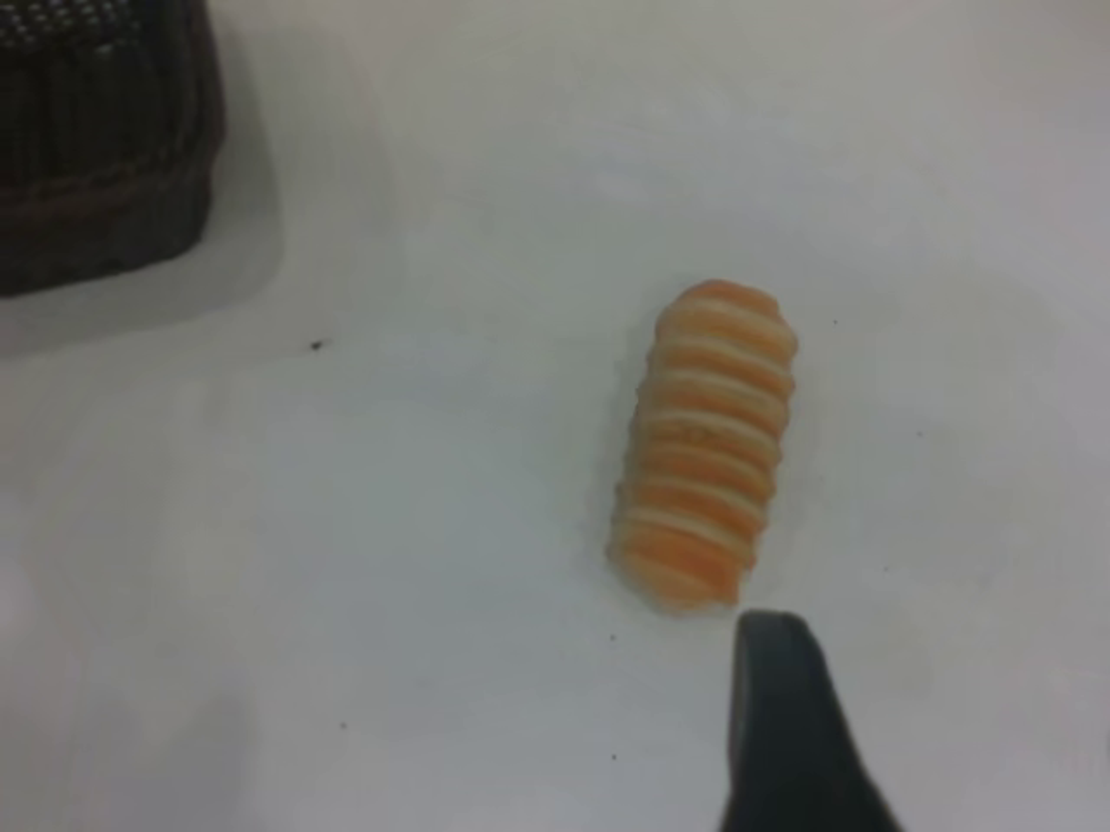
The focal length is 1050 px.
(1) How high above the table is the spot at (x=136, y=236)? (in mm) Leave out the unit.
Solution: 27
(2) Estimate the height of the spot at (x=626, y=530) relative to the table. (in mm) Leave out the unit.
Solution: 31
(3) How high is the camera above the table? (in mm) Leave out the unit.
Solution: 425
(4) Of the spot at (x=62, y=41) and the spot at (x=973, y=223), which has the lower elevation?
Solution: spot at (x=973, y=223)
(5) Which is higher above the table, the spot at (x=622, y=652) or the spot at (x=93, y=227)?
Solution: spot at (x=93, y=227)
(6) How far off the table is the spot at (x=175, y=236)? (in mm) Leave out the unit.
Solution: 20
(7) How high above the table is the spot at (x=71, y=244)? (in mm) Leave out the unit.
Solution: 31
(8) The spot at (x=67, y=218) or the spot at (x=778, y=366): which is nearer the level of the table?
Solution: spot at (x=778, y=366)
